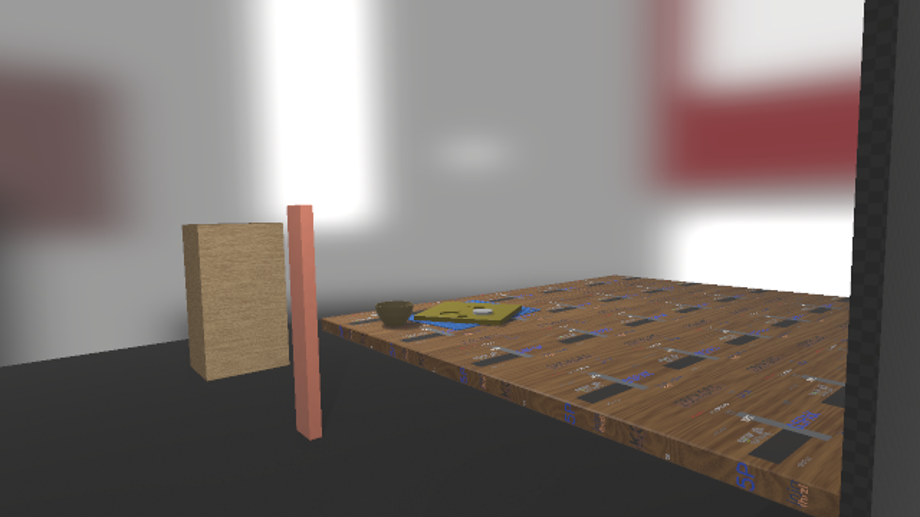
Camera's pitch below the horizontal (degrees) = 5
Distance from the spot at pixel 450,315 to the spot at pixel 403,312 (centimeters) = 13
